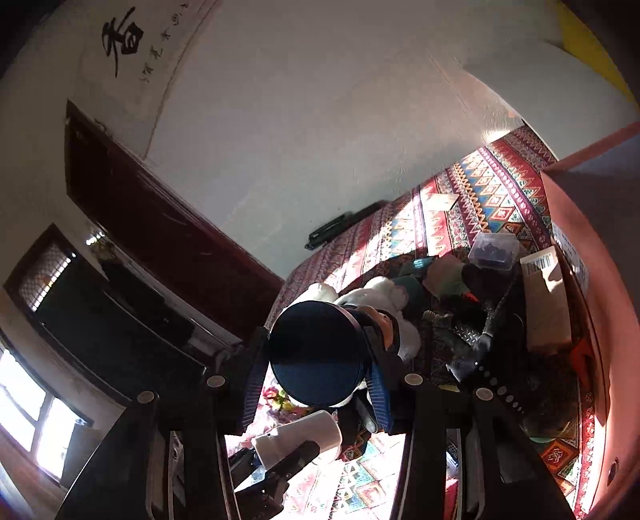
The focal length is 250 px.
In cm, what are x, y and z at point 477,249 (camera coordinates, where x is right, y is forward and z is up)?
(22.7, 28.1, 3.0)

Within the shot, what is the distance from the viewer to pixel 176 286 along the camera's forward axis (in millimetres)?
1616

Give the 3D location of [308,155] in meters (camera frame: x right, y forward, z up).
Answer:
(-0.012, 0.689, 0.352)

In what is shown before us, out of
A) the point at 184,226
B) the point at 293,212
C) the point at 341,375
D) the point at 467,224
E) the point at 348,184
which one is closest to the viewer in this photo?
the point at 341,375

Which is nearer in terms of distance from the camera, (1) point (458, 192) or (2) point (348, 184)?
(1) point (458, 192)

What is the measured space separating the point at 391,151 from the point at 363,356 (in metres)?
0.665

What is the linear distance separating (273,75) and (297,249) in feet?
2.175

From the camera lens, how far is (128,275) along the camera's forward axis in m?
1.643

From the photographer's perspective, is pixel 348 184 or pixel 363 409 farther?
pixel 348 184

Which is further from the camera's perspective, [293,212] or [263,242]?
[263,242]

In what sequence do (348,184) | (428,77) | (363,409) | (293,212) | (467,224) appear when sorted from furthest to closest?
(293,212) → (348,184) → (428,77) → (467,224) → (363,409)

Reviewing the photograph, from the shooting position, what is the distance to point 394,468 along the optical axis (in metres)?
0.209

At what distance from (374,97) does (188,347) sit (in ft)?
8.015

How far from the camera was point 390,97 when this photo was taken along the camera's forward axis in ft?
1.623

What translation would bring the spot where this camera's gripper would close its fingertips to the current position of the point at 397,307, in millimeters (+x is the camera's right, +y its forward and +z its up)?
(104, 161, -8)

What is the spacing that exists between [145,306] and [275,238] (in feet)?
5.521

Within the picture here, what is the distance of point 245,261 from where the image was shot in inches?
44.68

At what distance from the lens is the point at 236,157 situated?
0.745m

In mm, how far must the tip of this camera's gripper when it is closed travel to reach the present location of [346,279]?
441

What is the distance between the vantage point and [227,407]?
67 mm

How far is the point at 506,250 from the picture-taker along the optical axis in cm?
23.9

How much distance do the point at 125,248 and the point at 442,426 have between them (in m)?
2.004

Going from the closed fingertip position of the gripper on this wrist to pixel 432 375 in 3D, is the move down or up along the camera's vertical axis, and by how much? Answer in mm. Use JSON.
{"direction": "down", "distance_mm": 84}

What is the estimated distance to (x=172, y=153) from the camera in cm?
77.6

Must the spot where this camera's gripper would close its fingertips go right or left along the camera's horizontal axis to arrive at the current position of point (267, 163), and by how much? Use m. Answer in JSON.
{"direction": "left", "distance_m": 0.150}

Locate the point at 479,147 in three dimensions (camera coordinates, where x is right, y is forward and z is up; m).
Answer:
(0.465, 0.503, 0.348)

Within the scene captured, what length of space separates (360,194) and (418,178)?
19.1 cm
